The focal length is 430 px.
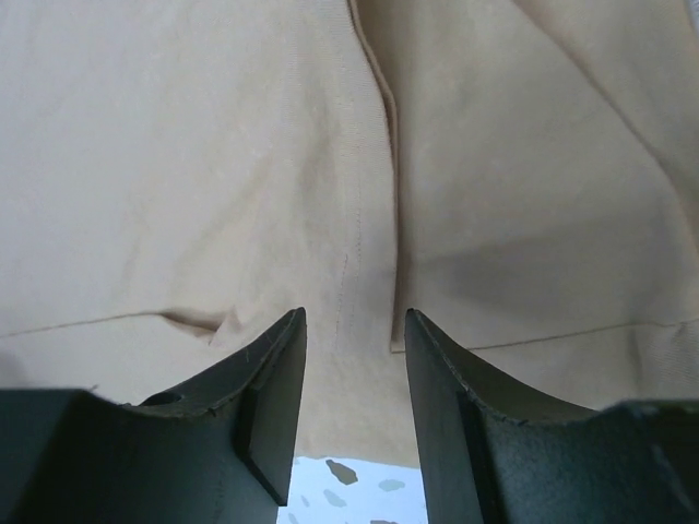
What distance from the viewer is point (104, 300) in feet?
0.955

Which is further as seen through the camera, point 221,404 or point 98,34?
point 98,34

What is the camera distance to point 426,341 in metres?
0.112

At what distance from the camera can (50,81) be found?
235 millimetres

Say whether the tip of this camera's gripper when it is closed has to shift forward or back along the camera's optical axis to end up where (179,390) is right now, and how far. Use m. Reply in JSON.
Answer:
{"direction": "back", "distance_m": 0.071}

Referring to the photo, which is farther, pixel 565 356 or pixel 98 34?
pixel 98 34

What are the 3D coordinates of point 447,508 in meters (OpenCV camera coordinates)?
(0.017, 0.046, 0.082)

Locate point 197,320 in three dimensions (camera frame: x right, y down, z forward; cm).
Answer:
(-9.3, 3.0, 24.8)

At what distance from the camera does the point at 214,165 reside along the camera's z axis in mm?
199

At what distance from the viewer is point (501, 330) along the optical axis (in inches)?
6.29

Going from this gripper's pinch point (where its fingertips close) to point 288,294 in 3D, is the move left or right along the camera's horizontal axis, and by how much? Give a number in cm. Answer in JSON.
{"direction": "left", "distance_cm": 3.2}

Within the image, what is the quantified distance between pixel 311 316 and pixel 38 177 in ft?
0.710

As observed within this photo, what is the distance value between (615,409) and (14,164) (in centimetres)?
36.4

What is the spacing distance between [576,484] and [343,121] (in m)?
0.144

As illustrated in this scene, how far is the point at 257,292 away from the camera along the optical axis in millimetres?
215

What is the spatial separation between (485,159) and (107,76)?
0.192 meters

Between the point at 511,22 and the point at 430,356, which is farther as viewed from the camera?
the point at 511,22

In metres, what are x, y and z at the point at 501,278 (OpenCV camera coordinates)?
(0.051, 0.004, 0.153)

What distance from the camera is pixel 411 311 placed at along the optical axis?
0.485 ft

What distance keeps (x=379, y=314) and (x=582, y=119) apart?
0.104 meters

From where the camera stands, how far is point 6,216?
1.042 feet

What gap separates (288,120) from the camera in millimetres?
172

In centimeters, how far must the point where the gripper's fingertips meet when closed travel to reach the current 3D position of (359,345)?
4.9

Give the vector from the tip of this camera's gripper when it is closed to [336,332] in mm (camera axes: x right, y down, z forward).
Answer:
(-8, 12, 50)

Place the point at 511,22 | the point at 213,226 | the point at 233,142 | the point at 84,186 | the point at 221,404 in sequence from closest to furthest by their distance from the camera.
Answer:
the point at 221,404
the point at 511,22
the point at 233,142
the point at 213,226
the point at 84,186

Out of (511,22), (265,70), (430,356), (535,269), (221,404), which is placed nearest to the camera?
(221,404)

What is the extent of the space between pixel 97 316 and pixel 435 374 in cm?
29.2
